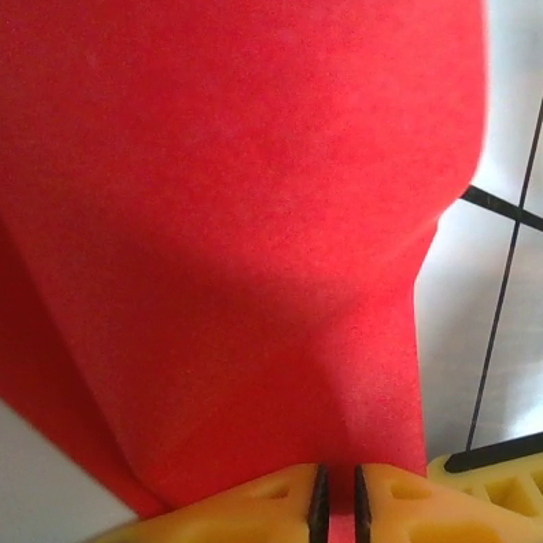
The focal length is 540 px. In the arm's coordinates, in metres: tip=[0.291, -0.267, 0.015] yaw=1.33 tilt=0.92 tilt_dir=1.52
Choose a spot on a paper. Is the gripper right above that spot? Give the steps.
Paper: pixel (199, 204)
Where the gripper would land: (340, 487)
Offset right in the picture ≈ -0.022 m
Offset up in the picture ≈ 0.050 m
Picture right, in the arm's axes = (cos(yaw), sin(yaw)) = (cos(1.33), sin(1.33)) = (0.238, 0.971)
Picture up, in the arm's axes = (-sin(yaw), cos(yaw)) = (-0.971, 0.238)
Move = offset right * picture right + offset up * picture up = -0.022 * (0.238, 0.971) + 0.050 * (-0.971, 0.238) = (-0.054, -0.009) m
Goal = tip + move = (0.291, -0.267) + (-0.054, -0.009) = (0.237, -0.276) m
Distance to move = sqrt((-0.054)^2 + (-0.009)^2) = 0.055 m
Lined up (within 0.02 m)? 0.055 >= 0.02, so no
